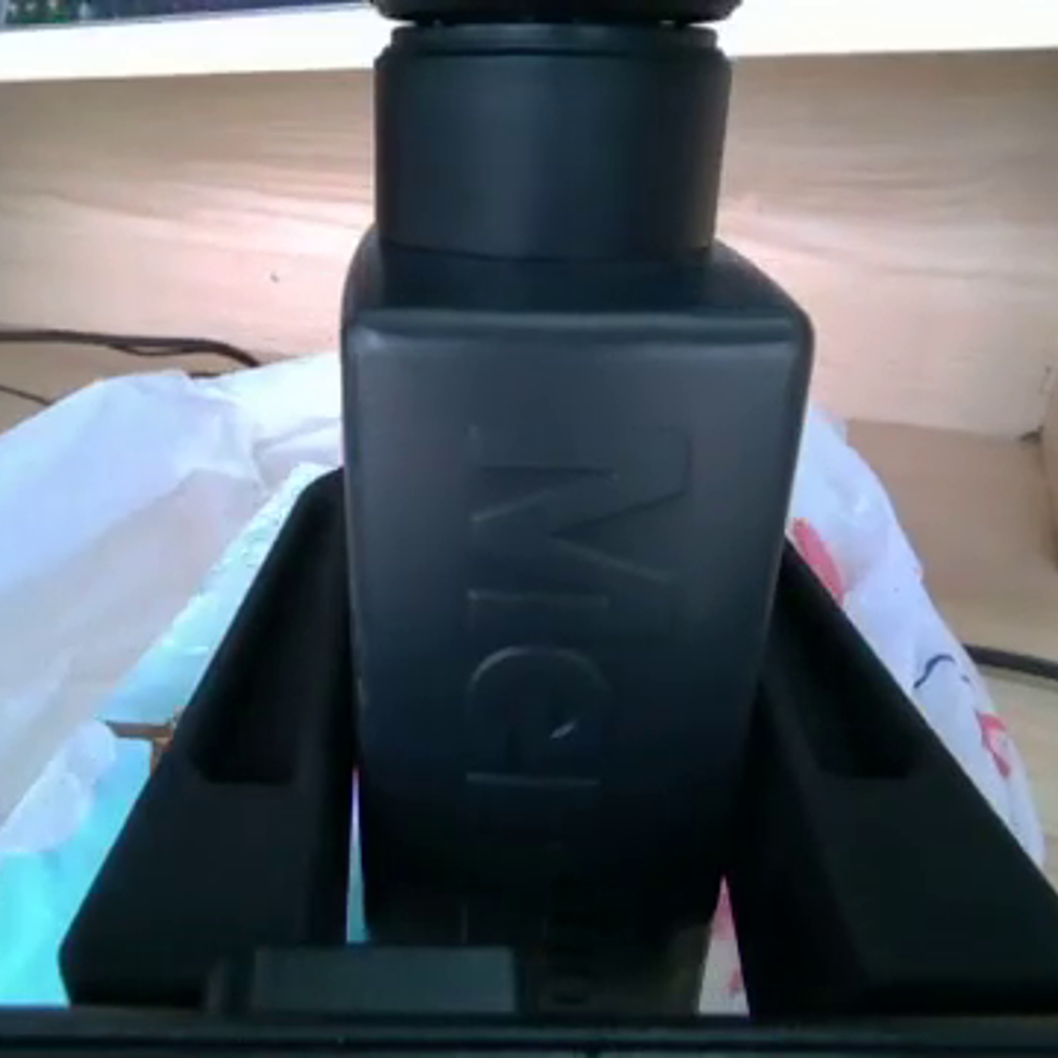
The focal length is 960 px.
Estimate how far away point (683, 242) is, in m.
0.077
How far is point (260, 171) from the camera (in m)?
0.465
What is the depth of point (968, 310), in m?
0.370
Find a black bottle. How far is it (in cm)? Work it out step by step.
Location: (577, 351)
Endpoints: (348, 471), (792, 471)
Apparent size = 792 - 348 = 444 px
True size ≈ 3.3 cm
Depth = focal length · true size / apparent size = 960 · 3.3 / 444 = 7.1 cm
